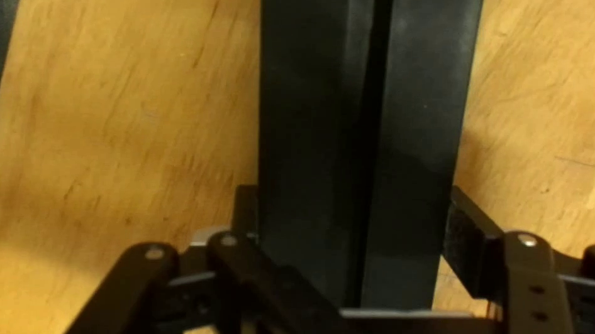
Question: Length of the straight line joining the point at <583, 172> and the point at <24, 298> in centimeters? Roughly is fine. Answer in a sentence.
Answer: The estimated distance from the point at <24, 298> to the point at <583, 172> is 22 centimetres.

Question: Tell me which of the point at <70, 296> and the point at <392, 238> sits nearer to the lens. Answer in a sentence.
Answer: Out of the point at <70, 296> and the point at <392, 238>, closest to the camera is the point at <392, 238>.

Question: what depth is the point at <579, 181> at
Answer in centimeters. Roughly is fine. Answer in a sentence.
Answer: The point at <579, 181> appears at a camera distance of 18 centimetres.

Question: Is the point at <108, 162> nearer to the camera than the point at <589, 308>, or the other way round? Answer in a sentence.
Answer: Of the two, the point at <589, 308> and the point at <108, 162>, the one nearest the camera is the point at <589, 308>.

Question: What depth does the camera see the point at <583, 172> at in centimeters? Roughly is fine. Answer in a sentence.
Answer: As far as I can tell, the point at <583, 172> is 18 centimetres from the camera.

